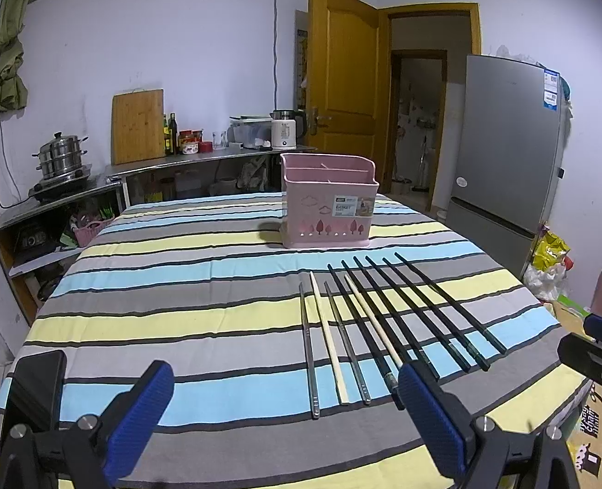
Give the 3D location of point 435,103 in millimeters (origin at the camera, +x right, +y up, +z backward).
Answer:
(1935, 2096, -3413)

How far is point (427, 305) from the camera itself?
33.1 centimetres

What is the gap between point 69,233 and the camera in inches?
40.50

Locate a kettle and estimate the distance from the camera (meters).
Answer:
(286, 127), 1.530 meters

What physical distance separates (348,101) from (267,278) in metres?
1.87

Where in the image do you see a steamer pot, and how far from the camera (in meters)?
[61,153], 0.940 meters

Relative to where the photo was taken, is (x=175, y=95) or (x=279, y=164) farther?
(x=279, y=164)

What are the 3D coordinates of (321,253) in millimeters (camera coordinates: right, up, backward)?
(31, -13, -434)

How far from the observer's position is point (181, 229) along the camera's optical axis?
494mm

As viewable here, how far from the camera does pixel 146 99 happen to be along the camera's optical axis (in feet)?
4.39

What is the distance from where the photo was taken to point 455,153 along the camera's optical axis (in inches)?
107.73

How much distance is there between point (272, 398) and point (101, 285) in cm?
29.5

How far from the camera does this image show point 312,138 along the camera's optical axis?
1.79 metres

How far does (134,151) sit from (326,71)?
1306 millimetres

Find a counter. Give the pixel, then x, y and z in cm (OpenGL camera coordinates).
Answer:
(178, 162), at (-58.2, 41.4, -124.7)

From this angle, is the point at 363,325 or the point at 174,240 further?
the point at 174,240

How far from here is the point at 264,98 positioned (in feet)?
6.02

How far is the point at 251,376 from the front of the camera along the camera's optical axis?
0.735 feet

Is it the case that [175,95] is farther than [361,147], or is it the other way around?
[361,147]

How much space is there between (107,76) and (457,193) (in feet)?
6.70
